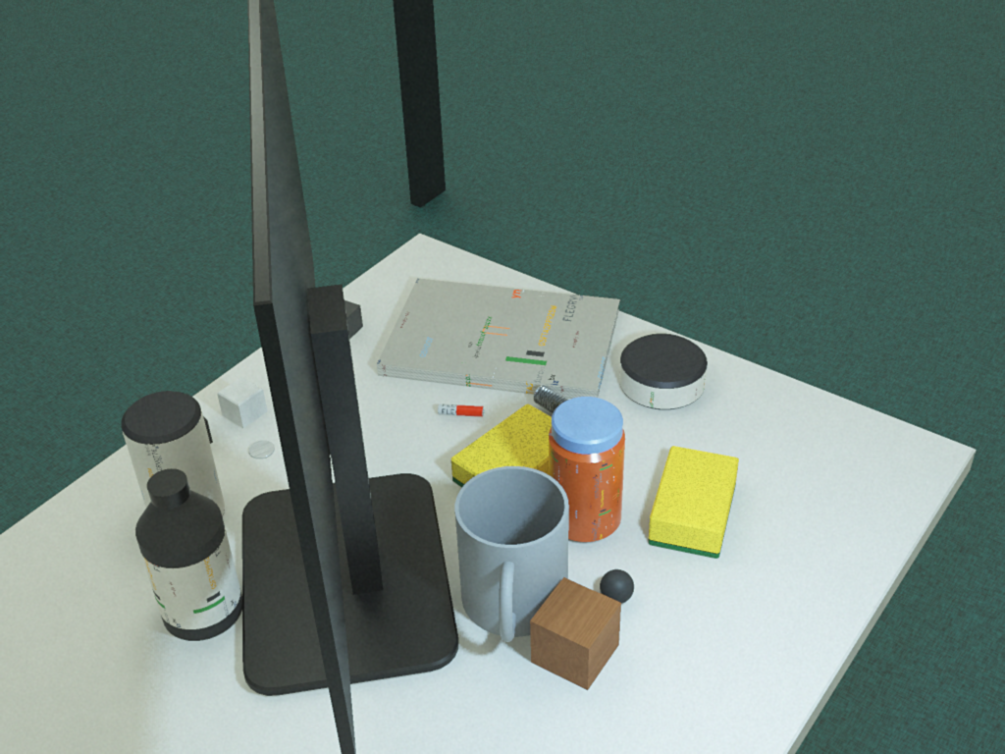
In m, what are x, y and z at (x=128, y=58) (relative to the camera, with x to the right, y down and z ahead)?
(-1.152, -0.980, 3.741)

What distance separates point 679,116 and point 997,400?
1.313 meters

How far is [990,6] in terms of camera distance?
3858 mm

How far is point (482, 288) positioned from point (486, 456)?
11.14 inches

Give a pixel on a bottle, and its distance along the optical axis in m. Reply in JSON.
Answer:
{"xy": [187, 559], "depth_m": 0.922}

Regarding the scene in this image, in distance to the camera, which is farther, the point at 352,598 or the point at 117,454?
the point at 117,454

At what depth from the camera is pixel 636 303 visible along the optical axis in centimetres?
268.1

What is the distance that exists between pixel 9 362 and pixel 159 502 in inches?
73.12

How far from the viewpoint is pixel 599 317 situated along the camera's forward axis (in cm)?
127.6

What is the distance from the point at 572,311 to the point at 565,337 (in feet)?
0.147

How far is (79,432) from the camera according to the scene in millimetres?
2403

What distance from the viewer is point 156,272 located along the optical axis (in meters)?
2.830

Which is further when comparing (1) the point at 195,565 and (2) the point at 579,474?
(2) the point at 579,474

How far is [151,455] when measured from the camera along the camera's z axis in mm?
998

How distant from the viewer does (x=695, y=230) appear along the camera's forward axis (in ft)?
9.526

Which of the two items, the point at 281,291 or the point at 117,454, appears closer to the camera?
the point at 281,291

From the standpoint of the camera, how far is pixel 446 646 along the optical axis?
37.68 inches

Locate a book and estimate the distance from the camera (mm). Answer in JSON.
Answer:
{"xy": [501, 339], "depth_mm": 1252}

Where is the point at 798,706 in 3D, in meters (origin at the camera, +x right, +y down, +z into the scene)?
(0.223, 0.248, 0.917)
